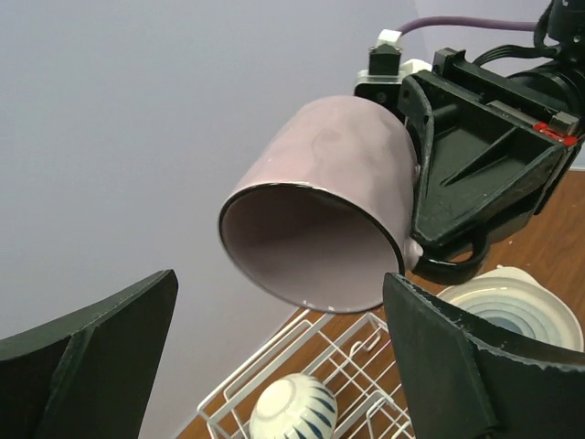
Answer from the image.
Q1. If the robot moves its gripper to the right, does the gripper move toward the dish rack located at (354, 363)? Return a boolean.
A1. True

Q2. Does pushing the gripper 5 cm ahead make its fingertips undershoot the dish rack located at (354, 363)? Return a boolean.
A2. True

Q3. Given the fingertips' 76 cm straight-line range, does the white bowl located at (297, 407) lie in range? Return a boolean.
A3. True

